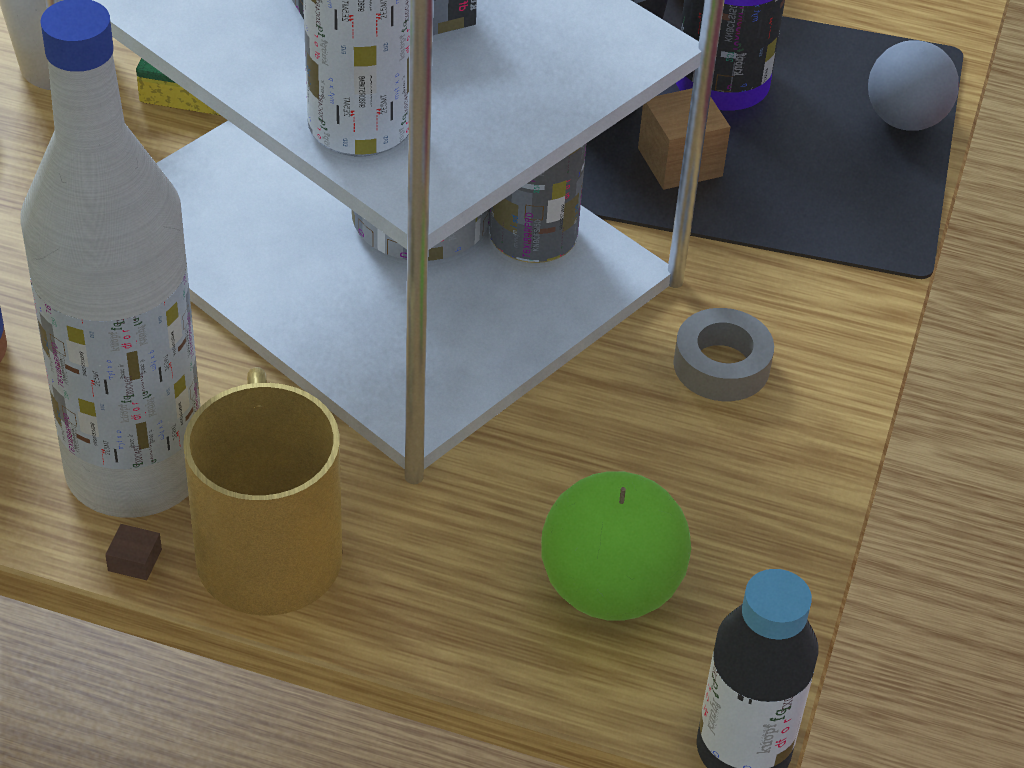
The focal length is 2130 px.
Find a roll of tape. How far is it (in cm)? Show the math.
Position in the image: (716, 373)
Edges: (675, 347), (771, 361)
Size in pixels = sqrt((771 - 675)**2 + (361 - 347)**2) = 97 px
True size ~ 5.5 cm
Distance = focal length * true size / size in pixels = 2130 * 5.5 / 97 = 120.8 cm
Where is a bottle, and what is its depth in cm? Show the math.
Position in the image: (108, 283)
Edges: (28, 266), (184, 250)
Size in pixels = sqrt((184 - 28)**2 + (266 - 250)**2) = 157 px
True size ~ 7.4 cm
Distance = focal length * true size / size in pixels = 2130 * 7.4 / 157 = 100.4 cm
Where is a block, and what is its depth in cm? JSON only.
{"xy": [671, 136], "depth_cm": 129.0}
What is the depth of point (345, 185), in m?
1.051
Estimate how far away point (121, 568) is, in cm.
110.1
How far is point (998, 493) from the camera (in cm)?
226.9
